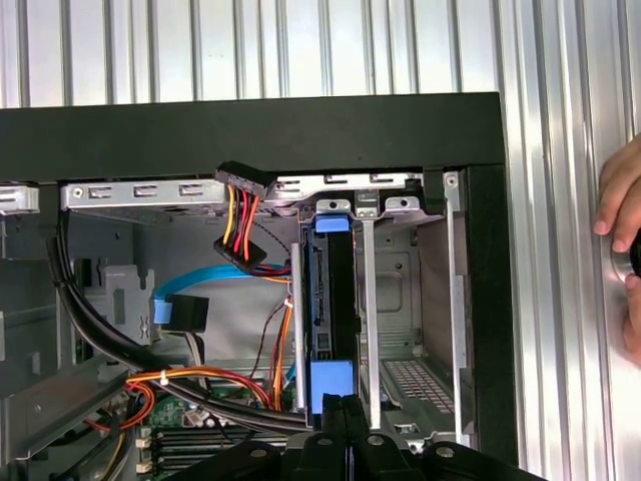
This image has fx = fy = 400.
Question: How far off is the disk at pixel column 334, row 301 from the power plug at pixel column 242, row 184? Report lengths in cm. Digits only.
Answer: 7.6

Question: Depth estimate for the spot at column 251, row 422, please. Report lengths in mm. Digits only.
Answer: 276

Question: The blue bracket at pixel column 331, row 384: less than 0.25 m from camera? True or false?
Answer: true

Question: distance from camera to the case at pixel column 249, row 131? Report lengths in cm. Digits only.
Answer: 18.7

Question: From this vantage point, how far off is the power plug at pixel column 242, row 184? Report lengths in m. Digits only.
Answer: 0.172

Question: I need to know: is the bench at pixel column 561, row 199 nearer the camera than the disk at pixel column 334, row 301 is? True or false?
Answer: false

